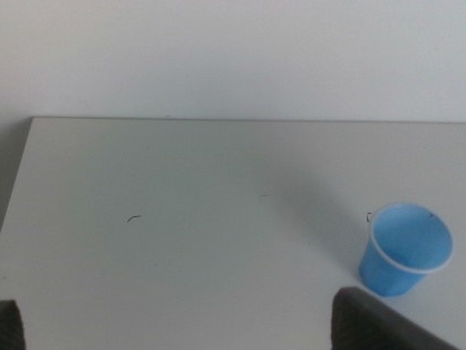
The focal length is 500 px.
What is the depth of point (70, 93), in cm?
62.6
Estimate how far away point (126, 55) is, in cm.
57.6
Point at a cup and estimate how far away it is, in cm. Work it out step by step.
Pixel: (407, 248)
Edges: (359, 275), (438, 218)
Size in the image = √((438 - 359)² + (275 - 218)²) = 97 px
Real size ≈ 9.1 cm
Depth = focal length × real size / size in the image = 500 × 9.1 / 97 = 46.9 cm
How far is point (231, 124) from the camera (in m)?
0.65
